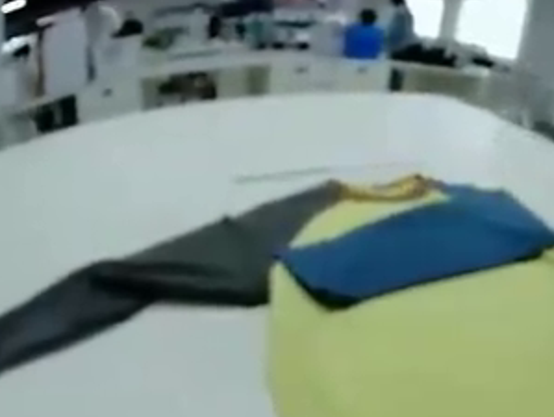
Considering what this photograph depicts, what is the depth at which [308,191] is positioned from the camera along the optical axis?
0.457m

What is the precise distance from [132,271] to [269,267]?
0.388ft

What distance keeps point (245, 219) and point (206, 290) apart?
4.66 inches

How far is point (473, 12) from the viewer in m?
4.745

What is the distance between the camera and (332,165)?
1.801 ft

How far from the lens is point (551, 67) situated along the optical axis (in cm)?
340.9

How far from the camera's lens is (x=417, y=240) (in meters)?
0.347

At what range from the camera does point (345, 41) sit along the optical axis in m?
2.628

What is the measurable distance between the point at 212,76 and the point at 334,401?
473.9 centimetres

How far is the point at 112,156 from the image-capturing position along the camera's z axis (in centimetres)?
67.3

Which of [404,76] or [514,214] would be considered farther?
[404,76]

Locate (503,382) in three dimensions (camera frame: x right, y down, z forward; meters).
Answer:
(0.136, 0.106, 0.196)

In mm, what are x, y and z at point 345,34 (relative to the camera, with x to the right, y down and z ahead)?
(398, -1266, 2645)

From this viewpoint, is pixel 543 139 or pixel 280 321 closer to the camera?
pixel 280 321

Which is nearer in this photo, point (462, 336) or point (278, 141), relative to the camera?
point (462, 336)

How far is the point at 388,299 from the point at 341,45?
276.8 cm

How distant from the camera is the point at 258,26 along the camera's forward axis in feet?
17.623

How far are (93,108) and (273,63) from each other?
3.545 ft

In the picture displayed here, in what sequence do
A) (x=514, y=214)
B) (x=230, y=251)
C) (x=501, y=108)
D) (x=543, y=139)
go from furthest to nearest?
(x=501, y=108) → (x=543, y=139) → (x=514, y=214) → (x=230, y=251)

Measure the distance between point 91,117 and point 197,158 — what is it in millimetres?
1821

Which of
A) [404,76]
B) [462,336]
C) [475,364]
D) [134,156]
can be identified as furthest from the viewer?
[404,76]

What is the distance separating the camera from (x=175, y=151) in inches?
25.87

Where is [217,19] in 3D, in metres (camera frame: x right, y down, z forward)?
(-1.128, -2.934, 5.680)
